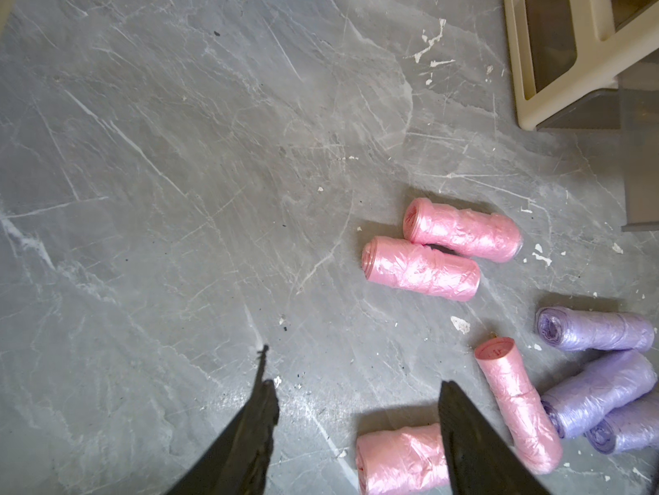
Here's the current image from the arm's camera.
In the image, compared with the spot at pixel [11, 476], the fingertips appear higher.
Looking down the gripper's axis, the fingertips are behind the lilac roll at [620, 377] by 4.5 in.
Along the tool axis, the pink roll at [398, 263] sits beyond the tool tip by 5.3 in.
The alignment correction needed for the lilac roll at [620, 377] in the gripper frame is 9.8 in right and 5.3 in down.
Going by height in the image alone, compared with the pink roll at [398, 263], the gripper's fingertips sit lower.
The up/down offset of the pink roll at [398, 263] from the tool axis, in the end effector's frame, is 1.2 in down.
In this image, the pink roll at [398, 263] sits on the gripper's right.
